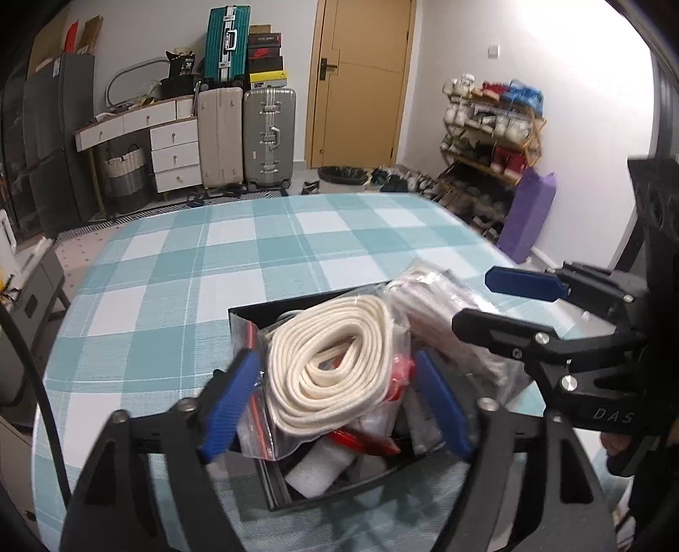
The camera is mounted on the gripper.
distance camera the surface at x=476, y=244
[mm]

The depth is 423 mm.

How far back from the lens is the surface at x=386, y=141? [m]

I'd estimate 2.267 m.

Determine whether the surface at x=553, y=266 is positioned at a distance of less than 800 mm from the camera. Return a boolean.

false

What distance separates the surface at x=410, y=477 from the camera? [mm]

Roughly 138 mm.

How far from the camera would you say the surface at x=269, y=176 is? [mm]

Looks like 1660 mm.

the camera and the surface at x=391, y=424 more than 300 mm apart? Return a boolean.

false

